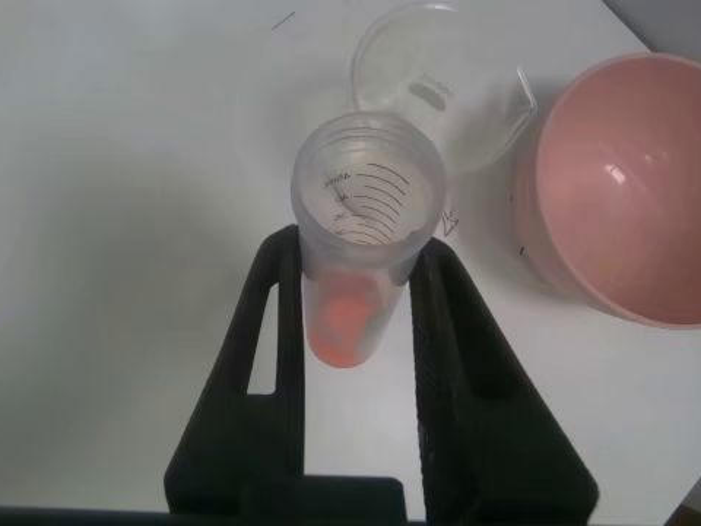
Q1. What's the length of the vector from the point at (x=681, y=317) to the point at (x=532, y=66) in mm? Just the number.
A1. 193

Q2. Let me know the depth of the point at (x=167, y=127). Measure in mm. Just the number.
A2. 289

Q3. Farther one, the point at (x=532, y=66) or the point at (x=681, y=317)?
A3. point at (x=532, y=66)

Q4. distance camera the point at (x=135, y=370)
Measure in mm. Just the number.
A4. 266

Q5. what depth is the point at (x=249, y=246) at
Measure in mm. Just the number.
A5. 289

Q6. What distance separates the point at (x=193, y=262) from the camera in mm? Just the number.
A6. 281

